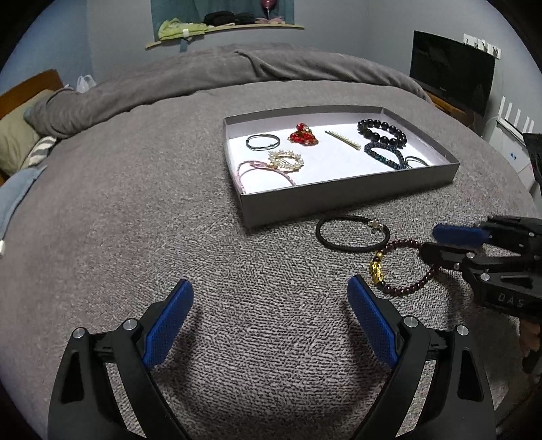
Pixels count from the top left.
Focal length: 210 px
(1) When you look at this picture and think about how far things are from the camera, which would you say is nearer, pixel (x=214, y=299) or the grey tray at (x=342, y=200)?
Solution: Pixel (x=214, y=299)
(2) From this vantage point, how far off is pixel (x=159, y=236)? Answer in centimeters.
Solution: 18 cm
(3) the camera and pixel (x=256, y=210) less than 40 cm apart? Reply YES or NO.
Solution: YES
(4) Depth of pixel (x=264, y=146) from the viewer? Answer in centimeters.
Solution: 26 cm
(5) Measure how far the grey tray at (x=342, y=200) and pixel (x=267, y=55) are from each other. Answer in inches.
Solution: 27 in
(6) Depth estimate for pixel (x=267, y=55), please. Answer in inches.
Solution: 22 in
